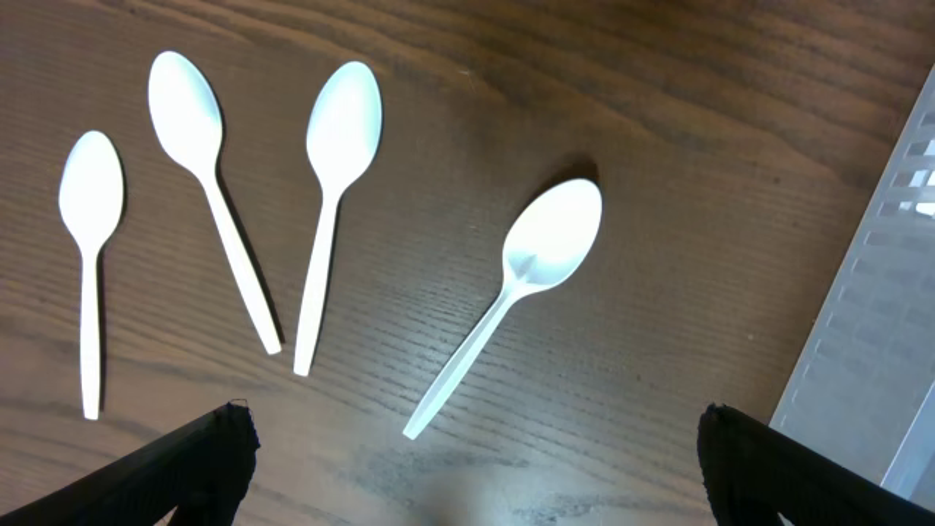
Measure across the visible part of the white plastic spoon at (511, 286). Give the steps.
True size ≈ 15.0 cm
Opposite edges: (416, 406), (593, 185)
Size in the image = √((593 − 416)² + (406 − 185)²) = 283 px
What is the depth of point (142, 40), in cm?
24.6
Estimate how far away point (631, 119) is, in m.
0.228
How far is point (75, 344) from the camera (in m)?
0.280
